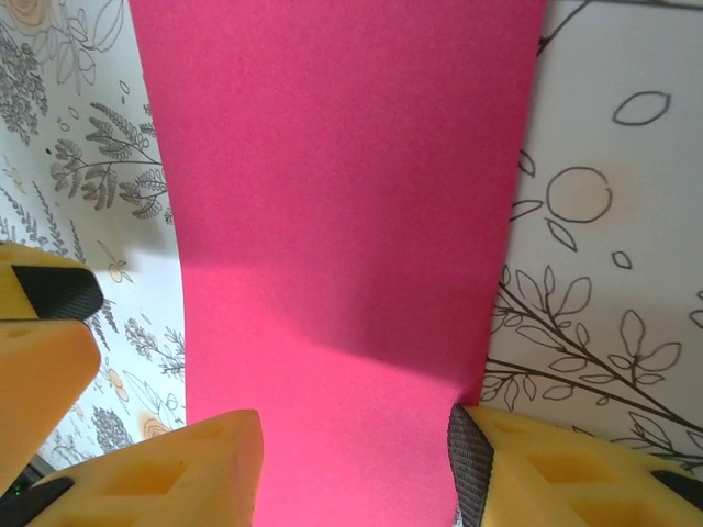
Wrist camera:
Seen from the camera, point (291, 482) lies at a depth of 137 mm.
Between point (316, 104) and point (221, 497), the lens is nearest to point (221, 497).
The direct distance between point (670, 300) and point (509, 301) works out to 24 mm.
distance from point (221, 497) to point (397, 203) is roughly 58 mm
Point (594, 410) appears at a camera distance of 75 mm.
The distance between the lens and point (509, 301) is 77 mm.
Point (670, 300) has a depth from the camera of 63 mm.
